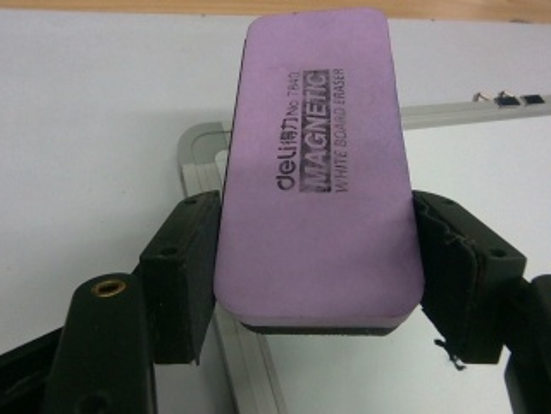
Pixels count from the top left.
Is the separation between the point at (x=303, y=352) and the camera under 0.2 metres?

Yes

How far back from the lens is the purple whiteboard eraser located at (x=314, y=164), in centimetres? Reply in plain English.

Looking through the camera, the purple whiteboard eraser located at (x=314, y=164) is about 10.1 centimetres away.

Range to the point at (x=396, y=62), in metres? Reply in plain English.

The camera is separated from the point at (x=396, y=62) by 0.275 metres.

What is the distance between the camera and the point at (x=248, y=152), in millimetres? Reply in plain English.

The point at (x=248, y=152) is at a depth of 107 millimetres.

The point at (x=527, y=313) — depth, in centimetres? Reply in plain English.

From where the picture was taken, the point at (x=527, y=313) is about 6.6 centimetres away.

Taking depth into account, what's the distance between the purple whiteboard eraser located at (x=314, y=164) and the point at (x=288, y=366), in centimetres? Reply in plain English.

The real-world distance between the purple whiteboard eraser located at (x=314, y=164) and the point at (x=288, y=366) is approximately 8.4 centimetres.

